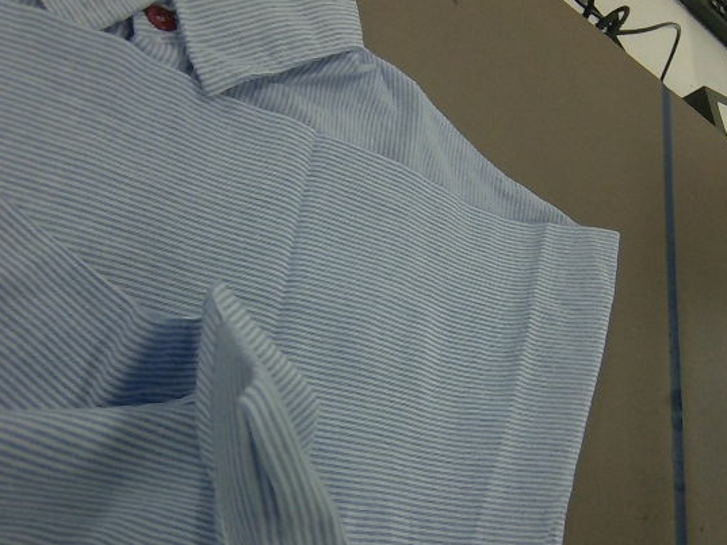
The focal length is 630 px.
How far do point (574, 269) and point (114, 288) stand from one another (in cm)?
24.1

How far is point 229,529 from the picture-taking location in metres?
0.18

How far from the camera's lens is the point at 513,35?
0.42 meters

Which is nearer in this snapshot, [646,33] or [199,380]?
[199,380]

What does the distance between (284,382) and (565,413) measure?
0.18 metres

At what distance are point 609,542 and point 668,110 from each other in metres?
0.35

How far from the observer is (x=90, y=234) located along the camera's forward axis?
22.2 cm

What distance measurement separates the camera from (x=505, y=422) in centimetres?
29.5

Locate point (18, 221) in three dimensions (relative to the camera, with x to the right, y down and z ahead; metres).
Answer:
(-0.116, -0.017, 0.210)

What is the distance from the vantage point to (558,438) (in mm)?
303

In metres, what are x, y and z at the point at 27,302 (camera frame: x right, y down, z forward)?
(-0.109, 0.010, 0.203)

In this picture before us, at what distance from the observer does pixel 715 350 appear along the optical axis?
44.5 cm

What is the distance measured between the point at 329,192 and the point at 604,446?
0.21 meters

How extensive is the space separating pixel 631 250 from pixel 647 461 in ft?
0.45

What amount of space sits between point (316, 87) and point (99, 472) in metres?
0.20

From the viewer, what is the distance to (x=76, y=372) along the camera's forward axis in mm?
205

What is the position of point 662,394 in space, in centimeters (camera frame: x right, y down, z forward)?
(18.7, 7.6, 39.3)

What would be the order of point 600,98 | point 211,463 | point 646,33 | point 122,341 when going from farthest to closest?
point 646,33 > point 600,98 > point 122,341 > point 211,463

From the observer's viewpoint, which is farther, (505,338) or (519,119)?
(519,119)

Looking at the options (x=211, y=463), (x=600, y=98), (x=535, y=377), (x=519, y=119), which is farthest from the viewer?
(x=600, y=98)

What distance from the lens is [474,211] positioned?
342 millimetres

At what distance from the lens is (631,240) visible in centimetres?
42.8

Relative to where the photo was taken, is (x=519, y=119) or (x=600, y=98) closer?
(x=519, y=119)
